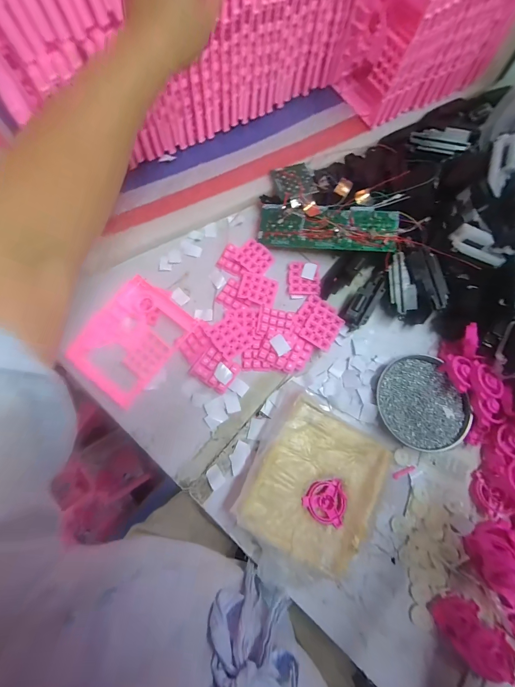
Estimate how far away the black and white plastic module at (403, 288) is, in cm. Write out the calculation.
Edges: (397, 252), (405, 316)
Physical span ≈ 10.0 cm
Span in the image = sqrt((405 - 397)^2 + (316 - 252)^2) = 64 px
Focal length ≈ 270 px
Depth = focal length * physical span / span in the image = 270 * 10.0 / 64 = 42.2 cm
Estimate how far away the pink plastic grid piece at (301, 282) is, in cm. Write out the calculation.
Edges: (301, 262), (301, 297)
Physical span ≈ 5.8 cm
Span in the image = 297 - 262 = 35 px
Depth = focal length * physical span / span in the image = 270 * 5.8 / 35 = 44.7 cm
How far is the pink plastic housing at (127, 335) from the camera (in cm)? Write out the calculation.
Edges: (169, 293), (92, 383)
Physical span ≈ 17.9 cm
Span in the image = sqrt((169 - 92)^2 + (383 - 293)^2) = 118 px
Depth = focal length * physical span / span in the image = 270 * 17.9 / 118 = 41.0 cm
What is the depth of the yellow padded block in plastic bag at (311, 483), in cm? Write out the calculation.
Edges: (349, 422), (279, 553)
Physical span ≈ 19.9 cm
Span in the image = sqrt((349 - 279)^2 + (553 - 422)^2) = 149 px
Depth = focal length * physical span / span in the image = 270 * 19.9 / 149 = 36.1 cm
